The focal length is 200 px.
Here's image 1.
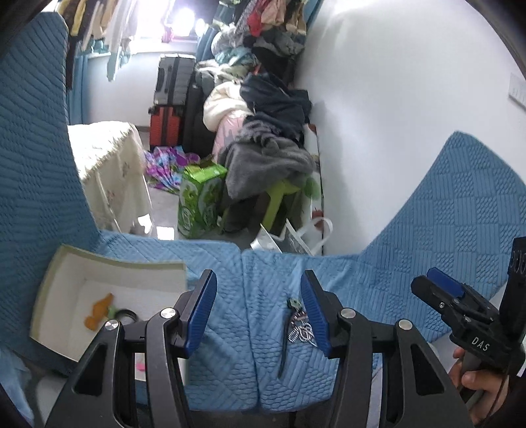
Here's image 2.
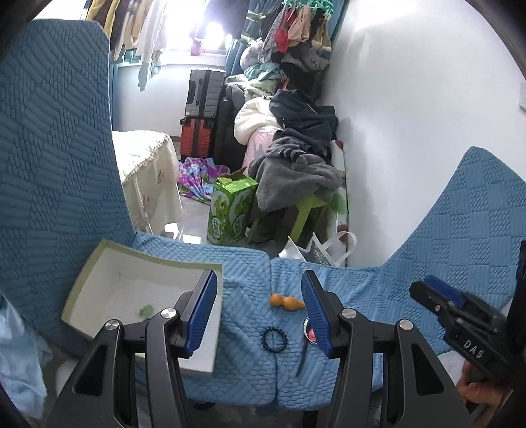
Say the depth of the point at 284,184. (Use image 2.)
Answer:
757 millimeters.
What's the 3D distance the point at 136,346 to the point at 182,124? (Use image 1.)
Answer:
1612 millimeters.
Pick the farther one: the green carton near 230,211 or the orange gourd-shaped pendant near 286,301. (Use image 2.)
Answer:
The green carton.
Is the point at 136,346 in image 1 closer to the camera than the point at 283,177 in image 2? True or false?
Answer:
True.
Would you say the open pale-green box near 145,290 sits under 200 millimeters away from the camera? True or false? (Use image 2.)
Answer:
False.
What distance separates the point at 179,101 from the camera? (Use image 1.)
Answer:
1230 millimeters.
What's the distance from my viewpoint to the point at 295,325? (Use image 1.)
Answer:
357 millimeters.
